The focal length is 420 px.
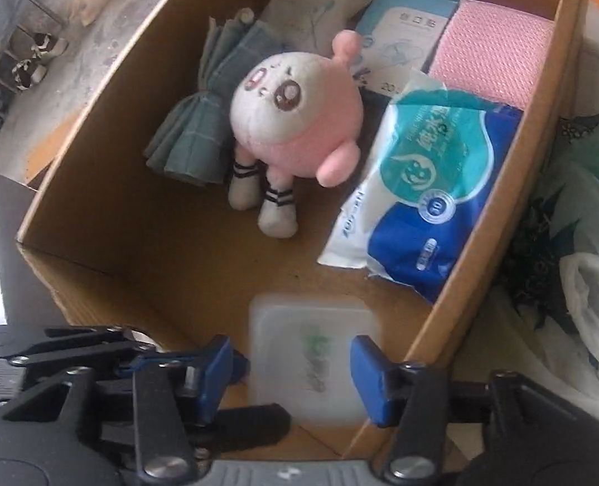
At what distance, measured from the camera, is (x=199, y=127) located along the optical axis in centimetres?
30.2

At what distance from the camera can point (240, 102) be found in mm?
278

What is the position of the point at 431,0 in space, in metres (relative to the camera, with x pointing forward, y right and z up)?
(0.291, 0.110, 0.200)

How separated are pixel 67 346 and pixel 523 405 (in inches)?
7.93

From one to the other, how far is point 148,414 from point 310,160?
210 millimetres

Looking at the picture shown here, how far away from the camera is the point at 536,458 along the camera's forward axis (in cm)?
5.4

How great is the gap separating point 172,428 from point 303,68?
240 millimetres

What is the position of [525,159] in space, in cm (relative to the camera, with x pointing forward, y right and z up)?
(15.5, 9.5, 3.5)

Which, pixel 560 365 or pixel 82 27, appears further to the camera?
pixel 82 27

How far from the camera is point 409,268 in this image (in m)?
0.233

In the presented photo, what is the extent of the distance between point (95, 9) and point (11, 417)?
2147 mm

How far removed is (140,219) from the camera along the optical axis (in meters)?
0.343

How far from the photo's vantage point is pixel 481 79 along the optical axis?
0.833ft

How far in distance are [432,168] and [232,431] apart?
179 mm

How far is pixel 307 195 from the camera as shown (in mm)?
310

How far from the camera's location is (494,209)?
155mm

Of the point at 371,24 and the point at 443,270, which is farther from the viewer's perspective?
the point at 371,24

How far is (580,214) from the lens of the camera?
0.558ft

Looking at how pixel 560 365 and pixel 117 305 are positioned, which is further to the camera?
pixel 117 305

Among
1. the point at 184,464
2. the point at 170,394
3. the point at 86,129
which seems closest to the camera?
the point at 184,464

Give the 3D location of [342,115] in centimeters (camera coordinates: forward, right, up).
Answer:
(25.2, 2.7, 8.0)

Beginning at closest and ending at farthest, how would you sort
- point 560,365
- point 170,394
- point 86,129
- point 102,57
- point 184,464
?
1. point 184,464
2. point 170,394
3. point 560,365
4. point 86,129
5. point 102,57

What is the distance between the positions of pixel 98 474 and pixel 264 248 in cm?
26.6
